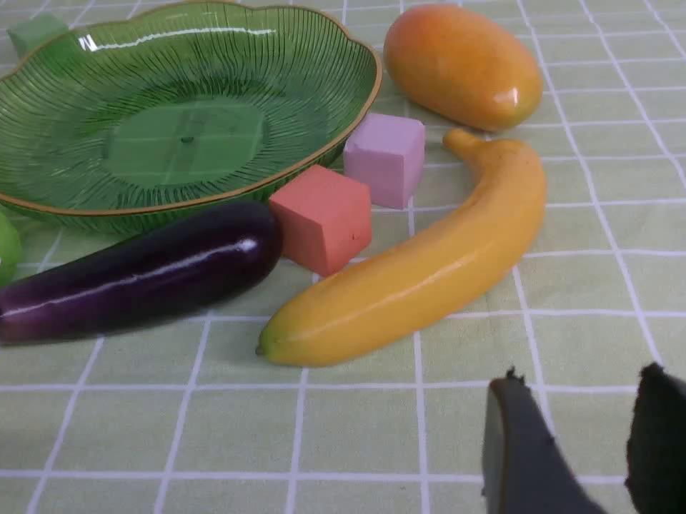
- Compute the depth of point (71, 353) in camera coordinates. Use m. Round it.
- Looks like 0.29 metres.
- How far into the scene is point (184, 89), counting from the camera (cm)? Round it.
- 47 centimetres, roughly.
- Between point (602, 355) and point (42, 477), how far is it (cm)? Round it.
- Roughly 23 centimetres.
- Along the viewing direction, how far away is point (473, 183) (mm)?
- Close to 333 millimetres.
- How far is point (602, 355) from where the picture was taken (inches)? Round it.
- Around 11 inches.
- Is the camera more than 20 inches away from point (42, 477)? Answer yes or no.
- no
